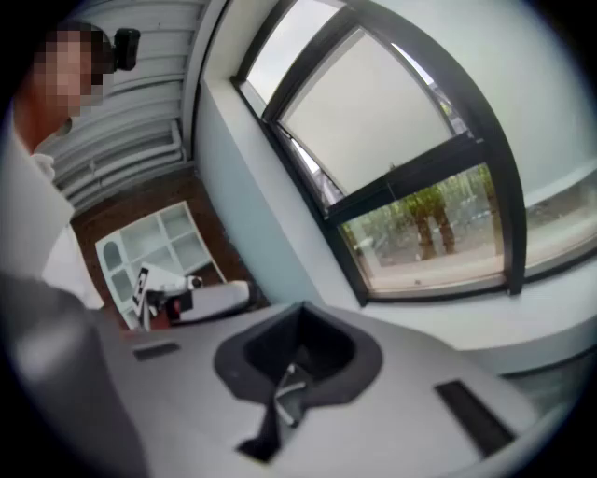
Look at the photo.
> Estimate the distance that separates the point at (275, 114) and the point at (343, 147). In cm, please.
49.8 cm.
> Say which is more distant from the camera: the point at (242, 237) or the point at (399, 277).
The point at (242, 237).
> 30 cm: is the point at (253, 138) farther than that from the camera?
Yes.
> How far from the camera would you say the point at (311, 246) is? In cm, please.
79.2 cm.
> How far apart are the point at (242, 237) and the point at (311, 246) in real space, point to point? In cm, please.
76.9 cm.
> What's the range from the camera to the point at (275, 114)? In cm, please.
74.0 cm.
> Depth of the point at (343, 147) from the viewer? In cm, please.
80.9 cm.
